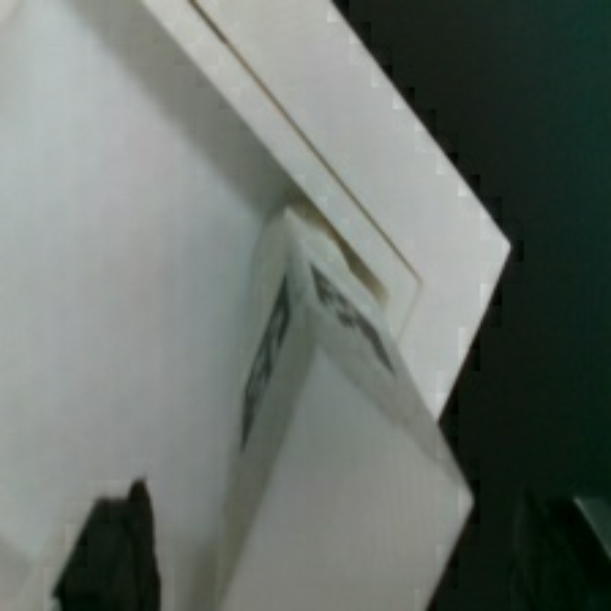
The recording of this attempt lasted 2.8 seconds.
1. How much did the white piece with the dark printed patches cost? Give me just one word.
Unknown
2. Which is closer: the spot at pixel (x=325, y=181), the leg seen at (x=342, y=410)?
leg seen at (x=342, y=410)
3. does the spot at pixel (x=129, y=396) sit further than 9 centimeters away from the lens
yep
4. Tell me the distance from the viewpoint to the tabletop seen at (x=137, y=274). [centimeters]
14.8
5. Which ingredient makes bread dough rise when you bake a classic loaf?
Yeast
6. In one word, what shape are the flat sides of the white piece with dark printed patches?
Rectangular
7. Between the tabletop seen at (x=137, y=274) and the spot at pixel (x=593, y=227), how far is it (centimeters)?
16.9
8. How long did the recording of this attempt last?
2.8 seconds
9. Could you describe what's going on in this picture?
A white block-like piece with dark printed patches stands near the corner of a pale, flat panel that has a groove near its edge. Dark shapes, probably gripper fingers, show at the lower left and lower right. The area beyond the panel is very dark, and the picture is rather blurry.
